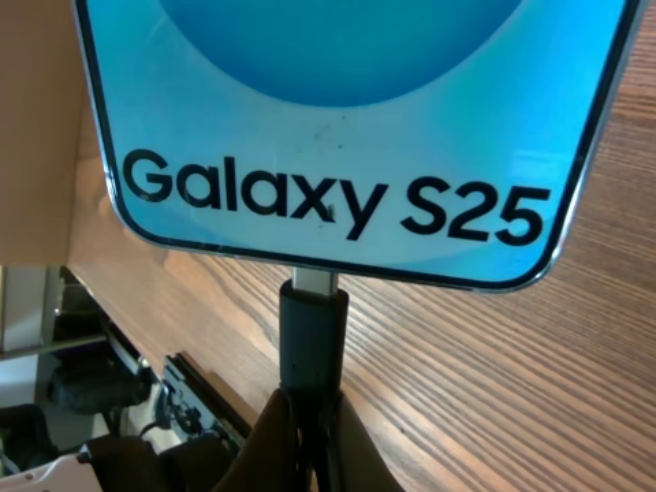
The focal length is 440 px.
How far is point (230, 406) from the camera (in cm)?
46.6
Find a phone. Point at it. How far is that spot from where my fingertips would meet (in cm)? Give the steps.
Where the fingertips would meet: at (309, 407), depth ≈ 9.5 cm
Phone: at (356, 137), depth ≈ 6.1 cm
Forward = object depth − fingertip depth = 6.1 − 9.5 = -3.4 cm
Right of the fingertips ≈ 0.7 cm
Down from the fingertips ≈ -5.0 cm
Total distance = √(forward² + right² + down²) = √((-3.4)² + 0.7² + (-5.0)²) = 6.1 cm
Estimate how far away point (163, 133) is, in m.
0.067
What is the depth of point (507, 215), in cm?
6.2
